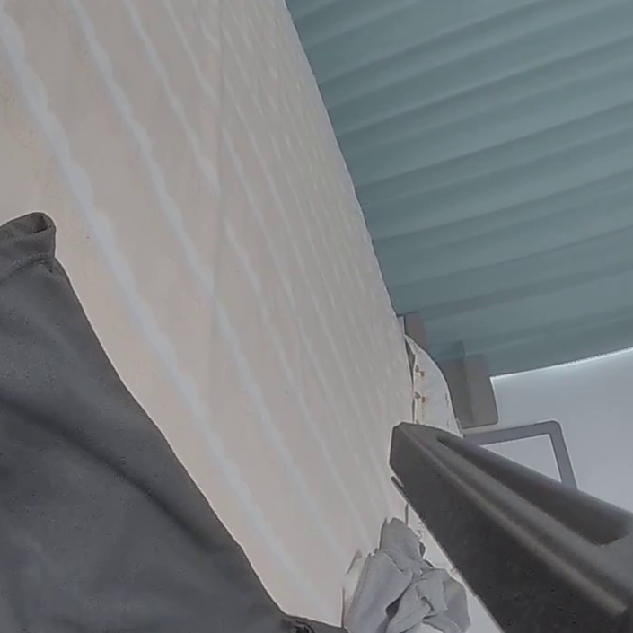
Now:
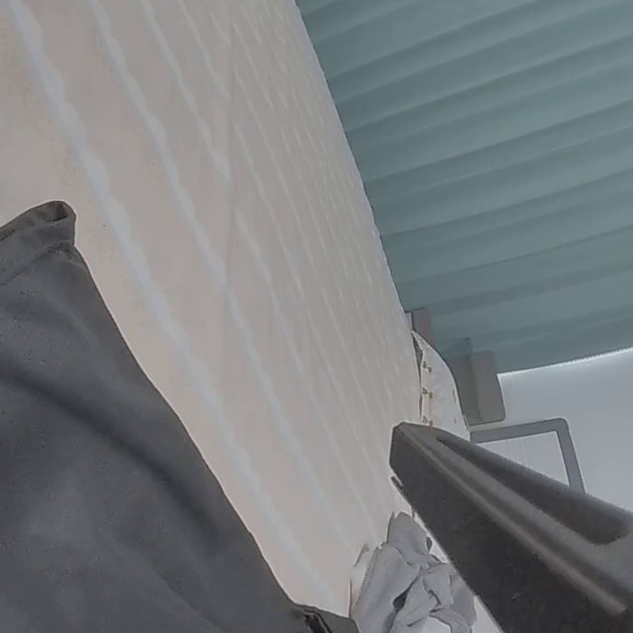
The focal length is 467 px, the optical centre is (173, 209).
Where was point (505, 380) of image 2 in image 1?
[497, 383]
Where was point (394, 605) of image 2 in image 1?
[387, 613]
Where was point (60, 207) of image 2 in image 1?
[40, 219]
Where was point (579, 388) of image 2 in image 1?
[573, 390]
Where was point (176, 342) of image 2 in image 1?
[161, 354]
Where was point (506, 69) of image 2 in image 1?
[498, 73]
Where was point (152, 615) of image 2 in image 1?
[137, 630]
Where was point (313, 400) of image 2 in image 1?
[303, 408]
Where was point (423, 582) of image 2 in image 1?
[416, 589]
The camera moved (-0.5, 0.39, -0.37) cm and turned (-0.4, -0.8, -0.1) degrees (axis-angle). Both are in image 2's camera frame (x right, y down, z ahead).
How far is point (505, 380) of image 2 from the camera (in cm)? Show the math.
Same point in image 1: (497, 383)
Lens distortion: too large to triangulate
Estimated depth ≈ 148.9 cm
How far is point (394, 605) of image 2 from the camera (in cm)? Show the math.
Same point in image 1: (387, 613)
Lens distortion: too large to triangulate
Estimated depth ≈ 42.1 cm
